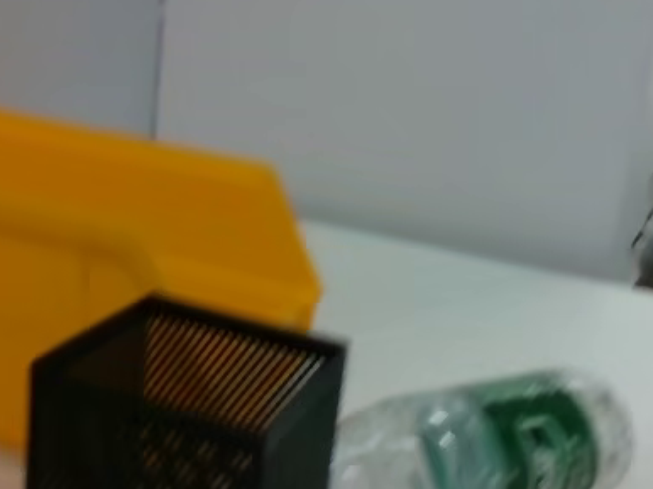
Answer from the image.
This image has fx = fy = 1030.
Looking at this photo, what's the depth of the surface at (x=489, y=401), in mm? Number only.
418

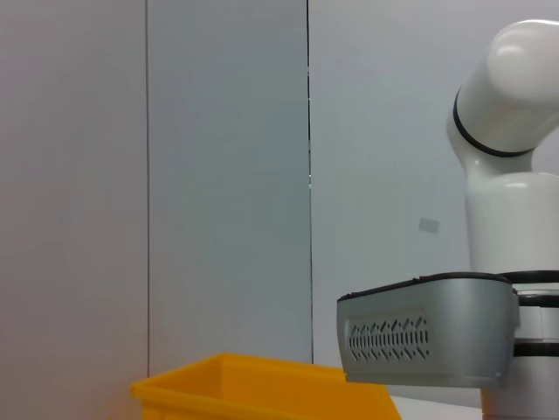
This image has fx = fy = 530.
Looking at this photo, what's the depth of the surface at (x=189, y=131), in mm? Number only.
625

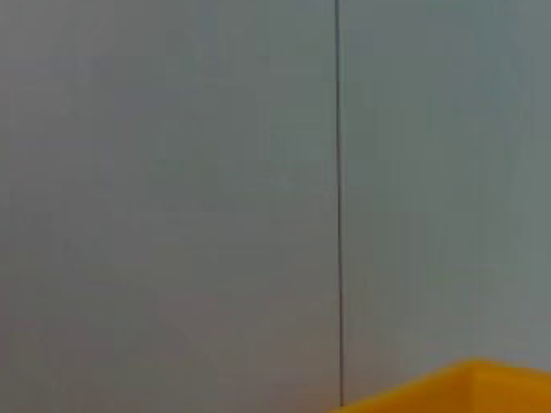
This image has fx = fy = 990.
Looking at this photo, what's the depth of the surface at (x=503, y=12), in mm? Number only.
709

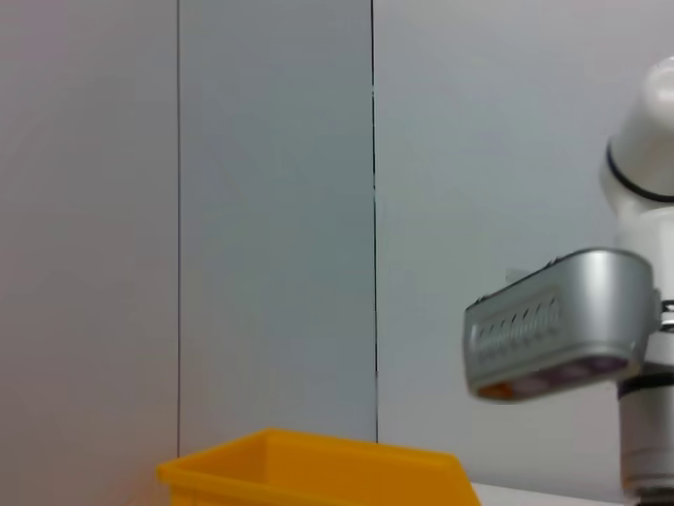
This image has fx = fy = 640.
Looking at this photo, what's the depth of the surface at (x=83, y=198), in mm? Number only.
475

